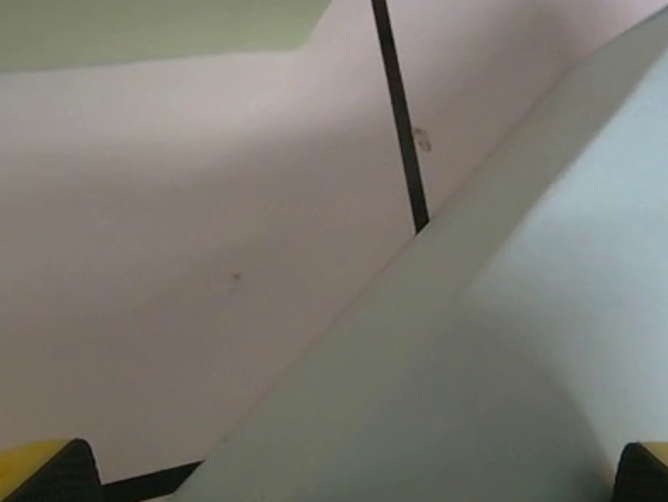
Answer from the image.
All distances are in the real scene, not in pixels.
1. How far is pixel [206, 448] away from pixel [634, 237]?
79mm
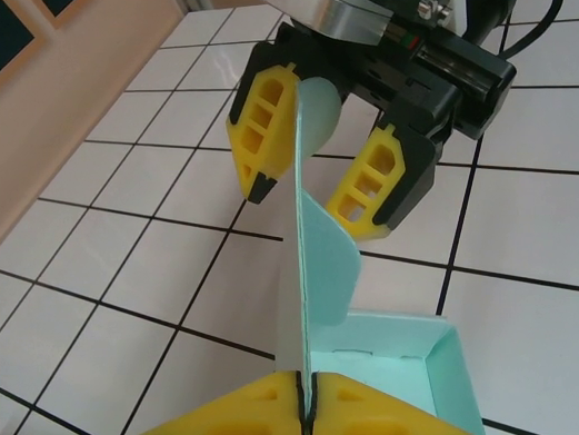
2. How far is pixel [522, 325] away from pixel [248, 209]?
251mm
